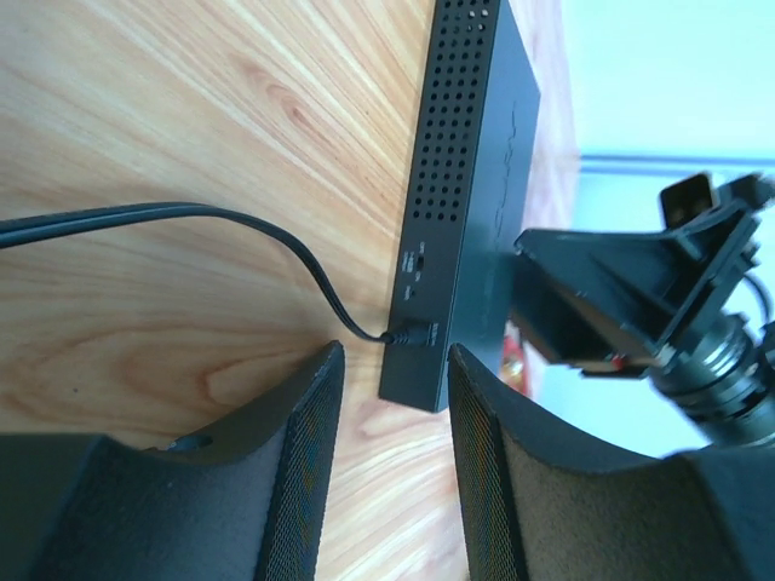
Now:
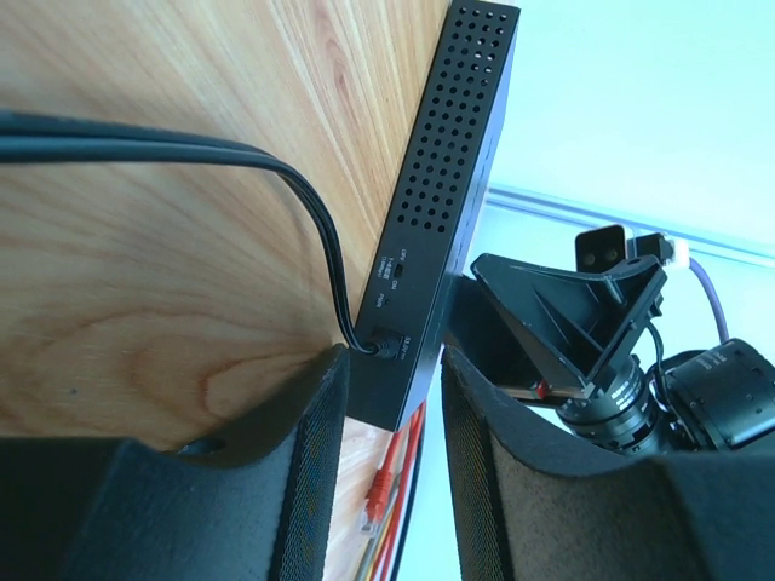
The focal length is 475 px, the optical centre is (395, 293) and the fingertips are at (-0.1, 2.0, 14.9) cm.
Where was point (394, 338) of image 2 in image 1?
[420, 326]
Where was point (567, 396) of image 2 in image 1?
[646, 365]
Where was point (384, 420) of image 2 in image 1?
[425, 403]
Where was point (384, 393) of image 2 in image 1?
[421, 378]
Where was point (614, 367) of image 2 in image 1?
[698, 329]
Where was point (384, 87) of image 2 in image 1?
[359, 103]
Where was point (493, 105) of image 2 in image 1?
[489, 91]
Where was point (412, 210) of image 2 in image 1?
[425, 204]
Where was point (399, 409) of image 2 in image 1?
[436, 393]
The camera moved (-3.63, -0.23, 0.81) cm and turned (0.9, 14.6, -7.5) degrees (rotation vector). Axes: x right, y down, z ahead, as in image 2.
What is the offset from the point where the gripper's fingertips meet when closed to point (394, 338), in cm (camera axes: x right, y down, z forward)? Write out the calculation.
Match in image 1: (420, 326)
Lens distortion: small
Corrected for the turn = (420, 326) rotated by (-0.9, -14.6, 7.5) degrees = (293, 329)
Disparity in x = 293 - 394 = -101 px
Pixels from centre = 293 - 395 = -102 px
Depth = (focal length * move right - pixels from centre * move ahead) / disparity = (475 * (-3.63) - (-102) * 0.81) / (-101) = (-1724.25 - (-82.62)) / (-101) = -1641.63 / (-101) = 16.3 cm
Right of the camera = (x - centre x) * depth / focal length = (394 - 395) * 16.3 / 475 = 0.0 cm
Down from the camera = (y - centre y) * depth / focal length = (338 - 293) * 16.3 / 475 = 1.5 cm
From the fingertips = (right, down, depth) - fingertips = (0.0, 1.5, 16.3) - (-0.1, 2.0, 14.9) = (0.1, -0.5, 1.4) cm
Between the fingers? maybe
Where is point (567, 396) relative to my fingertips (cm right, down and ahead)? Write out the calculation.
Match in image 1: (646, 365)
Lens distortion: small
Corrected for the turn = (646, 365) rotated by (-0.9, -14.6, 7.5) degrees = (497, 388)
Disparity in x = 497 - 567 = -70 px
Pixels from centre = 497 - 395 = 102 px
Depth = (focal length * move right - pixels from centre * move ahead) / disparity = (475 * (-3.63) - 102 * 0.81) / (-70) = (-1724.25 - 82.62) / (-70) = -1806.87 / (-70) = 25.8 cm
Right of the camera = (x - centre x) * depth / focal length = (567 - 395) * 25.8 / 475 = 9.3 cm
Down from the camera = (y - centre y) * depth / focal length = (396 - 293) * 25.8 / 475 = 5.6 cm
From the fingertips = (right, down, depth) - fingertips = (9.3, 5.6, 25.8) - (-0.1, 2.0, 14.9) = (9.4, 3.6, 10.9) cm
Between the fingers? no
